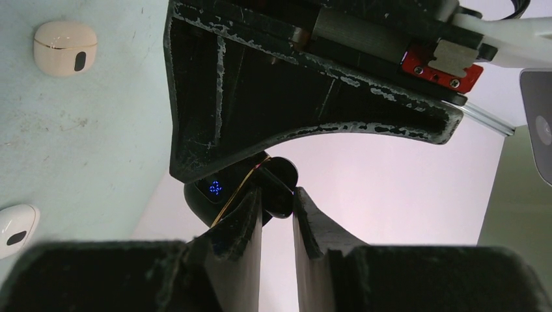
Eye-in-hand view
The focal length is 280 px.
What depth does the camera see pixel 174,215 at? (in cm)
74 cm

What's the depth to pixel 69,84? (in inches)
11 in

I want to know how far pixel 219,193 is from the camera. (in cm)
14 cm

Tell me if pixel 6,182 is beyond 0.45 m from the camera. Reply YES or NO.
NO

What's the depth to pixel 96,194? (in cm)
44 cm

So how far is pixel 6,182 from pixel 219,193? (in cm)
25 cm

